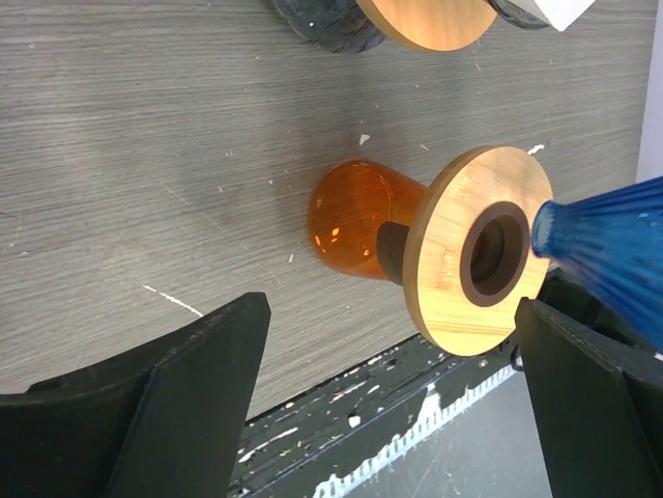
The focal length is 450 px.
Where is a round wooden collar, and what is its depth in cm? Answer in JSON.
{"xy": [492, 187], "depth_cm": 23.6}
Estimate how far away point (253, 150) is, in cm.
29.1
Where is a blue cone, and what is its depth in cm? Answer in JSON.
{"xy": [630, 238], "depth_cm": 17.8}
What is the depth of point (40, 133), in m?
0.219
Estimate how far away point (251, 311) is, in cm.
13.3
